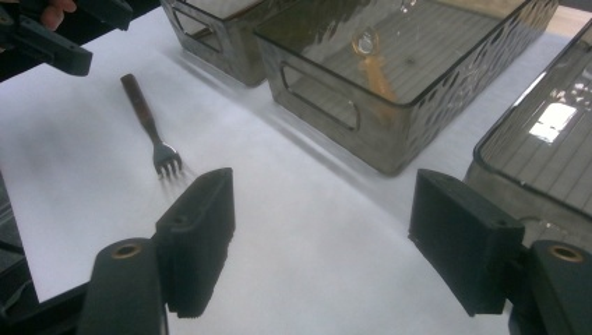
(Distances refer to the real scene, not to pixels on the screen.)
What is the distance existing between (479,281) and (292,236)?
158 millimetres

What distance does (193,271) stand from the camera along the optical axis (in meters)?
0.068

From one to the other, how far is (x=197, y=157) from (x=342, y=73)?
169 mm

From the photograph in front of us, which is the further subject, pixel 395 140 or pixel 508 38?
pixel 508 38

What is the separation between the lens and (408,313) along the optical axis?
7.11 inches

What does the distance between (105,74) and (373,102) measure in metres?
0.363

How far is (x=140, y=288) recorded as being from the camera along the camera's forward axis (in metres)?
0.054

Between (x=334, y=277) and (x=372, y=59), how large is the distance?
21.9 centimetres

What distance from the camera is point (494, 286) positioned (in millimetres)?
71

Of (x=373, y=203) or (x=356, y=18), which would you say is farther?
(x=356, y=18)

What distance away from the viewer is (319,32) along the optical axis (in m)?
0.306

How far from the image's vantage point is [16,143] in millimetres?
332

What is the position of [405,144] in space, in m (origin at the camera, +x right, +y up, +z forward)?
(0.075, 0.016, 0.207)

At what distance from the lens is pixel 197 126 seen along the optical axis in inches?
12.04

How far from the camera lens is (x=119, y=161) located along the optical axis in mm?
293

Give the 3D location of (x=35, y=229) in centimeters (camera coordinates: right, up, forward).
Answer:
(-22.3, -5.3, 25.9)

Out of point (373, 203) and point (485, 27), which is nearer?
point (373, 203)

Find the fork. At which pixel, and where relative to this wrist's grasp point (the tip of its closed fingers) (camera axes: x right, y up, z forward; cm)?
[150, 129], offset (-15.8, 4.6, 19.7)
